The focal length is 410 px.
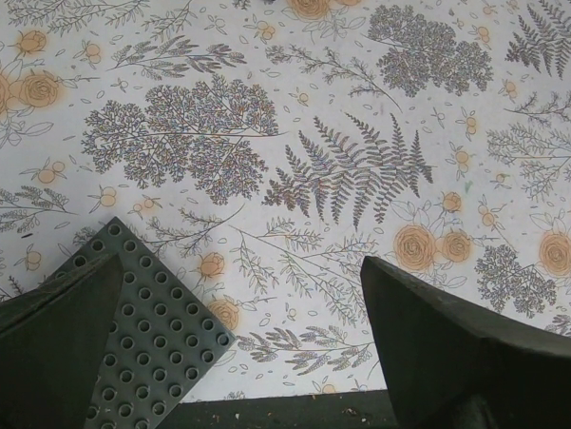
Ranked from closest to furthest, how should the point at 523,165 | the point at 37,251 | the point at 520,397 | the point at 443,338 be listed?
the point at 520,397 < the point at 443,338 < the point at 37,251 < the point at 523,165

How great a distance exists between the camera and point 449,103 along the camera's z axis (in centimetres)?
39.2

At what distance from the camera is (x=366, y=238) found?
0.35 m

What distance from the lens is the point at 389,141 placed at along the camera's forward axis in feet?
1.21

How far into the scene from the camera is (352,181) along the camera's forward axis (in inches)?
13.92

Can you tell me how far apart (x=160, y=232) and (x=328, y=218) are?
136 millimetres

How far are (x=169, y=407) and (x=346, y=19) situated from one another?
1.159 ft

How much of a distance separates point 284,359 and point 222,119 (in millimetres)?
196

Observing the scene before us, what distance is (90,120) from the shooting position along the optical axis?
0.30 meters

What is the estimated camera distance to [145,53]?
318mm

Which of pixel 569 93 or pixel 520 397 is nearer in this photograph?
pixel 520 397

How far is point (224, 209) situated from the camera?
31.9 cm

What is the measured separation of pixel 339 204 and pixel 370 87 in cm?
11.1

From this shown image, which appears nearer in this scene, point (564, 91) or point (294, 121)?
point (294, 121)

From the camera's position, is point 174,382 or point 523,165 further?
point 523,165

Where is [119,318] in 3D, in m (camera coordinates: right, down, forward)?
(-0.118, 0.073, 0.278)

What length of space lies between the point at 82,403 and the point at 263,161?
248 mm

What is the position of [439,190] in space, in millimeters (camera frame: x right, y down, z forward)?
(135, -21, 376)

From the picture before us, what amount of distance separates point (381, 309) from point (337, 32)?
306mm

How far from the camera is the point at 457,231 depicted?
37.5 cm

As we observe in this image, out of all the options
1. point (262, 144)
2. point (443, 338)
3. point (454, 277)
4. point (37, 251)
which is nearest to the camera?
point (443, 338)

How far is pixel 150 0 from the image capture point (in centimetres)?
32.5

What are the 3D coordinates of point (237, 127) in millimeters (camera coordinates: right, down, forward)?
(-40, -71, 331)
